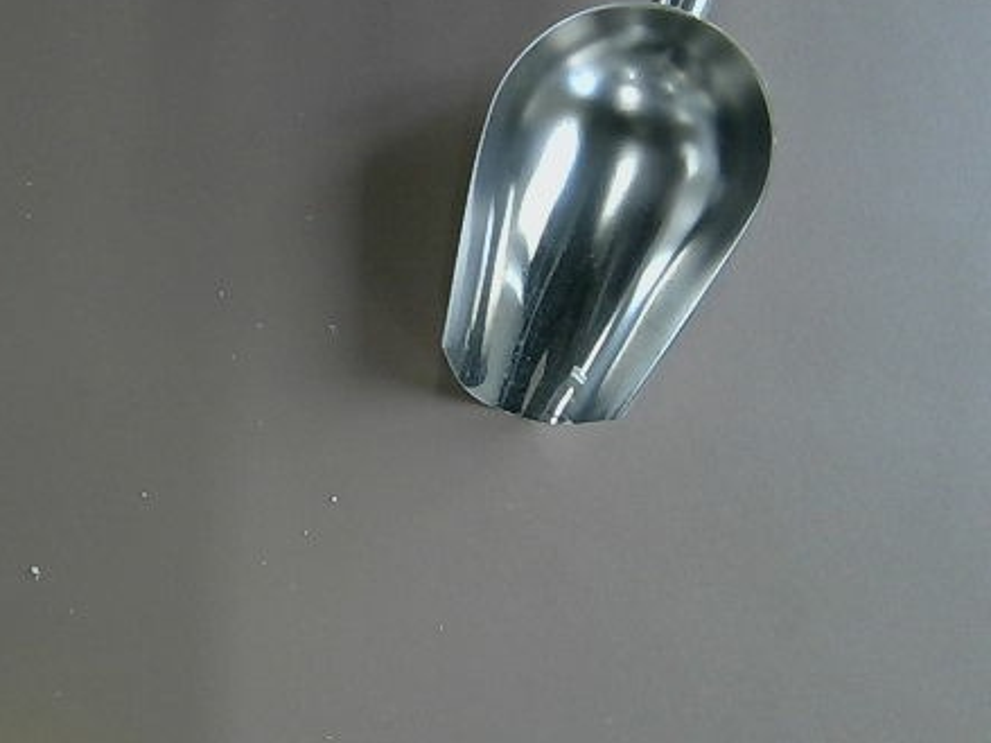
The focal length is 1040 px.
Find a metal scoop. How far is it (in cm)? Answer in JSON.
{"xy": [619, 172], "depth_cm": 37.5}
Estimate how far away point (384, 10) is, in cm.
39.2
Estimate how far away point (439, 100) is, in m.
0.39
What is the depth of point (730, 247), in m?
0.36
